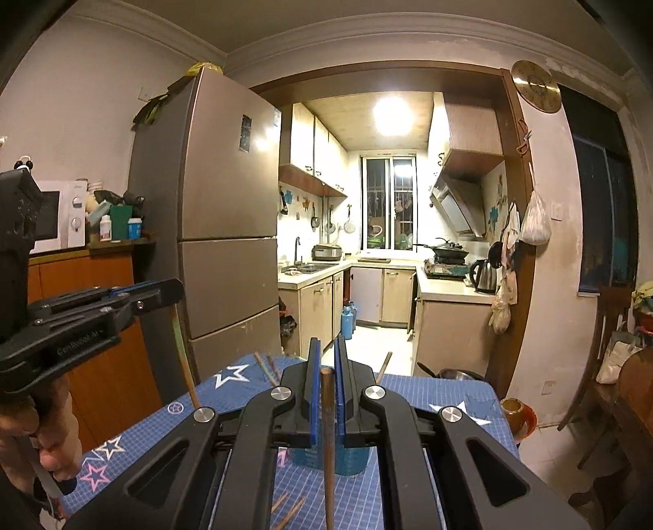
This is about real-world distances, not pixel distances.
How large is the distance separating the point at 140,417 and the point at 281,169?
1.93m

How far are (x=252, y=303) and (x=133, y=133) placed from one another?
1152 mm

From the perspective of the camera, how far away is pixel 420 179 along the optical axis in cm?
304.4

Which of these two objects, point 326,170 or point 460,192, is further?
point 326,170

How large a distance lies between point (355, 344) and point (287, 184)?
1811 mm

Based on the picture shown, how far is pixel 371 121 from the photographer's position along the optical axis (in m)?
2.22

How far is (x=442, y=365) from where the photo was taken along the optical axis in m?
1.42

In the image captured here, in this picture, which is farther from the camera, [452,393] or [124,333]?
[124,333]

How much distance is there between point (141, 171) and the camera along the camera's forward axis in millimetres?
851

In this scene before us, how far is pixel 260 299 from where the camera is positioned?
1.13 meters

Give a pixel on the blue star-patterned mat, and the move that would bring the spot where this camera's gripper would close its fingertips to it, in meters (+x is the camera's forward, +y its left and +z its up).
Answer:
[229,391], offset (0.438, 0.250, -0.259)

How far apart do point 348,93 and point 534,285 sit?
1.56 metres

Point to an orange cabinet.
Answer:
(102, 384)

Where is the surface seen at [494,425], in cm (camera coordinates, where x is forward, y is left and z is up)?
(38.7, -36.8, -32.3)

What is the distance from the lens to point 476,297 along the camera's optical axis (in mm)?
1292

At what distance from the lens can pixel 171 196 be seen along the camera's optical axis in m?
0.74

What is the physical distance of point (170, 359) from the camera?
86.8 cm

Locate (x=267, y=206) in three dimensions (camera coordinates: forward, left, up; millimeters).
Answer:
(1127, 276, 331)

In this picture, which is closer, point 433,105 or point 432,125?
point 433,105
